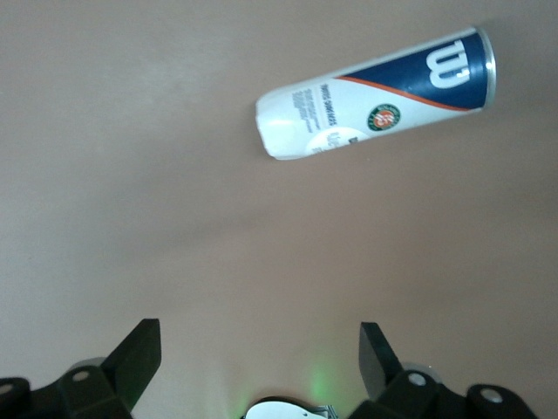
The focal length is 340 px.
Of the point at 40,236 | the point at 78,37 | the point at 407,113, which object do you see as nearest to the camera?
the point at 407,113

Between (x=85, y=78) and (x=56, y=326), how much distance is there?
1.575 feet

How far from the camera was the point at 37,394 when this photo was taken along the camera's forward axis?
0.336 feet

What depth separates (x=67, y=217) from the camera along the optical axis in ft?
1.664

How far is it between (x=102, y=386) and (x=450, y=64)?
0.321 meters

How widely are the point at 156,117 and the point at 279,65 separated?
16.5 centimetres

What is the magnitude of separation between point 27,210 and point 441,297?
62.9cm

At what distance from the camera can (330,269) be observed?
0.481 metres

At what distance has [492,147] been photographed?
37.5cm

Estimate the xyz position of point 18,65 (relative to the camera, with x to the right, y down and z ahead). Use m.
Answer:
(-0.321, -0.180, 0.409)

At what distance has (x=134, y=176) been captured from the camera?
45.7cm

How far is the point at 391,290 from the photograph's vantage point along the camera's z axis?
48.3cm

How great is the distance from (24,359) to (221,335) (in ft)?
1.498

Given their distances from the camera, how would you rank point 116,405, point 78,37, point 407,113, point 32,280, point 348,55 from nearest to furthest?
1. point 116,405
2. point 407,113
3. point 348,55
4. point 78,37
5. point 32,280

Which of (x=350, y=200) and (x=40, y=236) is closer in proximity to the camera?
(x=350, y=200)

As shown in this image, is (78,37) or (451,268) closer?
(78,37)

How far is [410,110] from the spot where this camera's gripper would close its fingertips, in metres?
0.242

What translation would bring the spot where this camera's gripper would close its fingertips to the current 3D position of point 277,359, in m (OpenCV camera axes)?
(0.003, 0.191, 0.420)

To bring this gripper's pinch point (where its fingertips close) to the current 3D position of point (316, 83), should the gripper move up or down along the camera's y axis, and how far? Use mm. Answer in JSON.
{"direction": "up", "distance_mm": 186}

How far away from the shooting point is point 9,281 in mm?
591

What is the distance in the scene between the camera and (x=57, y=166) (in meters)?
0.468

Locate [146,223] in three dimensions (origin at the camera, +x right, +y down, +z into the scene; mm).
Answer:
(-196, 16, 491)

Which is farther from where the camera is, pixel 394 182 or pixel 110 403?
pixel 394 182

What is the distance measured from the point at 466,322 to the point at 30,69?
67.3cm

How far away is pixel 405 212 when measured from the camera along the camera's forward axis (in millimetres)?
426

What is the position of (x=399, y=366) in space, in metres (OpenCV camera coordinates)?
(0.041, 0.053, 0.117)

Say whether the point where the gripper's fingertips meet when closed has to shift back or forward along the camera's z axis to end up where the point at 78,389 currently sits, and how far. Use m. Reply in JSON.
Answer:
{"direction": "back", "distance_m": 0.066}
